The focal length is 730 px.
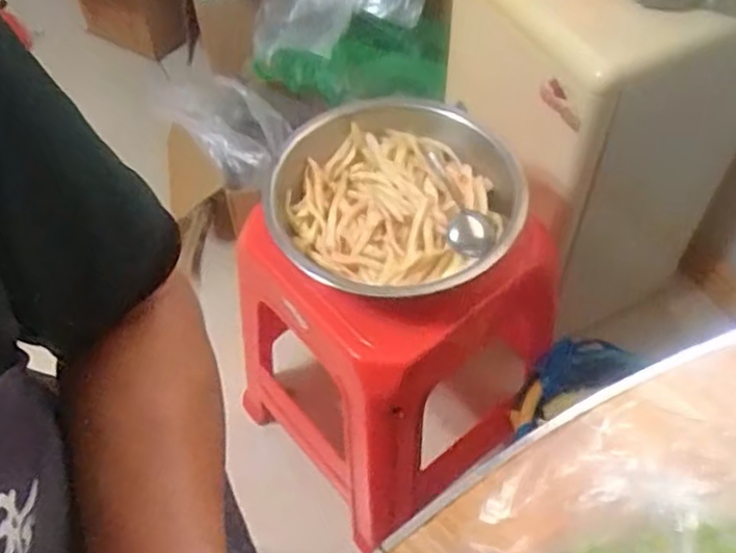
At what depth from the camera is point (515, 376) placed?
1.138 m

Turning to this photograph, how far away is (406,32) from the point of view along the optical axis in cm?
124.2

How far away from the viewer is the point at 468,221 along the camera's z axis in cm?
78.2

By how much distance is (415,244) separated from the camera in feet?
2.617

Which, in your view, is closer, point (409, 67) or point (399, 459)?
point (399, 459)

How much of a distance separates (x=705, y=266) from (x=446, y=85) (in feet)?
2.125

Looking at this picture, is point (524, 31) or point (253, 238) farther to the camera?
point (524, 31)

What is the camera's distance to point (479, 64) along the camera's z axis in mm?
1111

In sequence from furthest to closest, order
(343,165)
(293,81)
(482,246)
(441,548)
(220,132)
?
(293,81)
(220,132)
(343,165)
(482,246)
(441,548)

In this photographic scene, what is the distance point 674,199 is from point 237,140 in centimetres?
80.9

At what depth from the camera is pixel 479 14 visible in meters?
1.013

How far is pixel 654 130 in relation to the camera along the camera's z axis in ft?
4.146

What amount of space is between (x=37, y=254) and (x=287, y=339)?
842mm

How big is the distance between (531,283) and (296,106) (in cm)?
72.4

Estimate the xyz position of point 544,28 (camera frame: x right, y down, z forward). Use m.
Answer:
(0.223, -0.313, 0.925)

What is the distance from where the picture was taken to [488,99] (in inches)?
45.68

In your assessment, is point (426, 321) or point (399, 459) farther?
point (399, 459)

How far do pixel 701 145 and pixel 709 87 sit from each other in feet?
0.521

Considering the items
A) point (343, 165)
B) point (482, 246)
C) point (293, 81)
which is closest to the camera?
point (482, 246)

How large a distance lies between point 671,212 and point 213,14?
92.9cm

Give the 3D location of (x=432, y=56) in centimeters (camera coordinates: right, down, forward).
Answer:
(11.0, -37.2, 124.0)

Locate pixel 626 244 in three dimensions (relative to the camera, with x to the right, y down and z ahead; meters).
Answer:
(0.526, -0.065, 1.490)

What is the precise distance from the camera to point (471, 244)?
771mm
